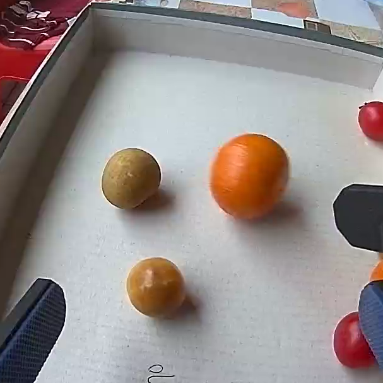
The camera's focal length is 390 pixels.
* **the small orange fruit at pixel (156, 287) width (real):** 22 millimeters.
* **grip width for the brown fruit at pixel (130, 178):** 26 millimeters.
* **farther from lens, the brown fruit at pixel (130, 178) or the small orange fruit at pixel (156, 287):** The brown fruit.
* **the white tray at pixel (233, 36) z distance from camera:** 242 millimeters.
